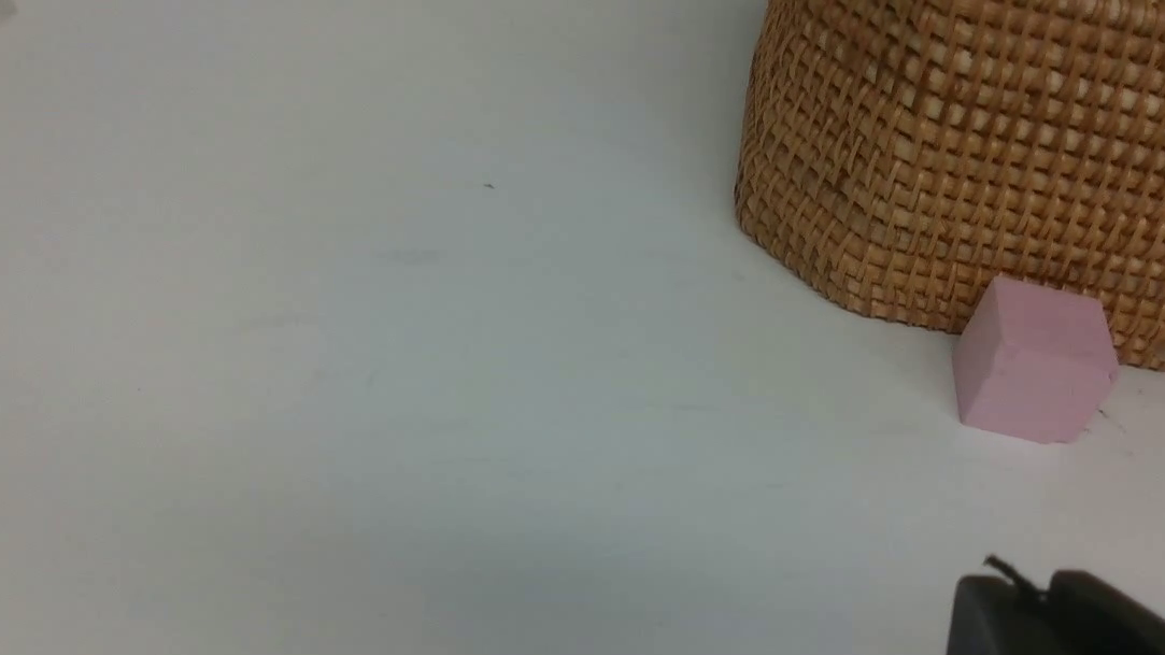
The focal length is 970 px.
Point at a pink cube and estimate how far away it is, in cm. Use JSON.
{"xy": [1035, 361], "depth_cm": 28.8}
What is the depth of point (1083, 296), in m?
0.31
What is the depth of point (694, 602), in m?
0.24
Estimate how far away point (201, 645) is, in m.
0.21
